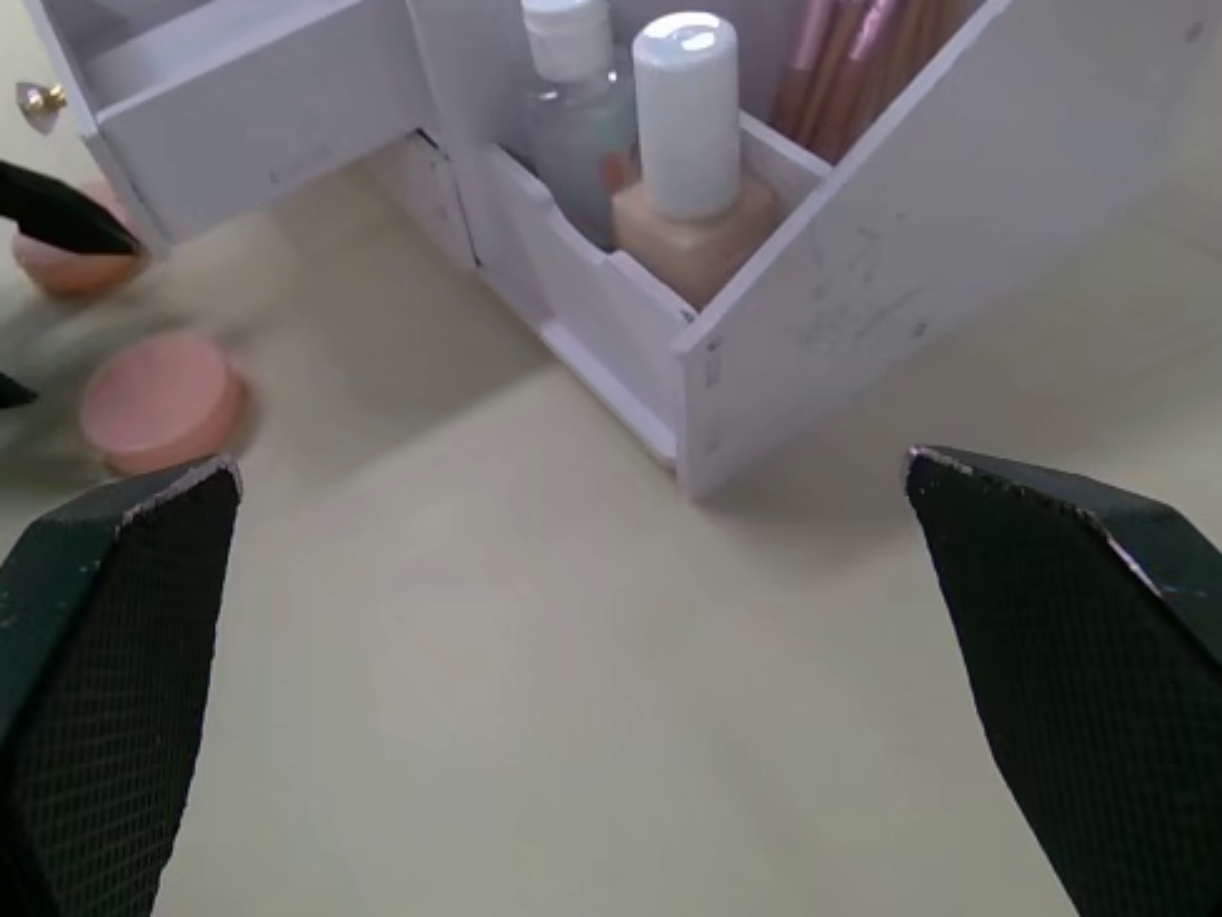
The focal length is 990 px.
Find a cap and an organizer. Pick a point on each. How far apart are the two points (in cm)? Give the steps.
Cap: at (689, 116), depth ≈ 22.8 cm
Organizer: at (266, 66), depth ≈ 27.6 cm
Gap in the image plane ≈ 11.2 cm
Depth gap = 27.6 - 22.8 = 4.8 cm
Straight-line distance = √(gap in the image plane² + depth gap²) = √(11.2² + 4.8²) = 12.2 cm
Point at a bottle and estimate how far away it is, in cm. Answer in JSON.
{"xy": [582, 103], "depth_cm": 26.7}
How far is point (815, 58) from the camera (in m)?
0.316
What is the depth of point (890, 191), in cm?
23.9
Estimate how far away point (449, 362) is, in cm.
33.7
